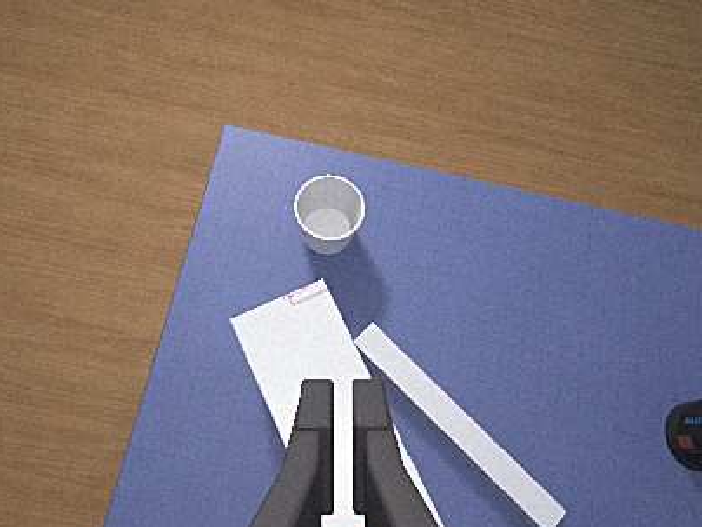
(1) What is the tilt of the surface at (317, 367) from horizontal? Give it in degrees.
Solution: 0
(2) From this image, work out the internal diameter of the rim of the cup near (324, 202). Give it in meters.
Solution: 0.049
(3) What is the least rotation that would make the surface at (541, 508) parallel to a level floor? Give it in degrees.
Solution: 1
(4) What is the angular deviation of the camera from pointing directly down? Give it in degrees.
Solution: 19
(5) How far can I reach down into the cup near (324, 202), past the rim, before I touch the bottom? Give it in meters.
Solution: 0.044
